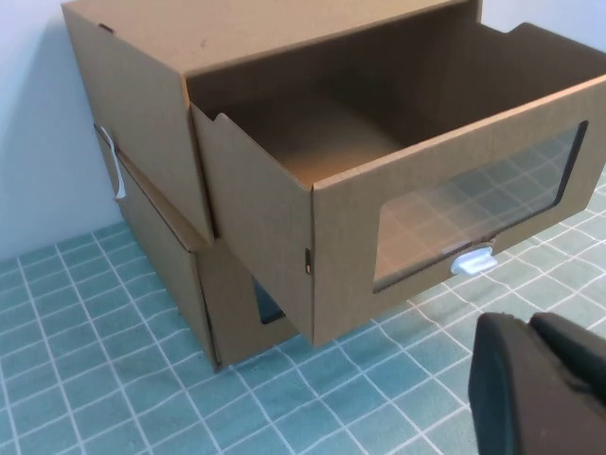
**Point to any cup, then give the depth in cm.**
The camera can't see the cup from here.

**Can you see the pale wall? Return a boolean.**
true

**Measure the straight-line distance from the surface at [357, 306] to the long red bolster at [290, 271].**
This image doesn't seem to have a long red bolster in it.

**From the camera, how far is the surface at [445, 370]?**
about 50.4 cm

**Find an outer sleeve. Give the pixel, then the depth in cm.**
[142, 103], 43.7 cm

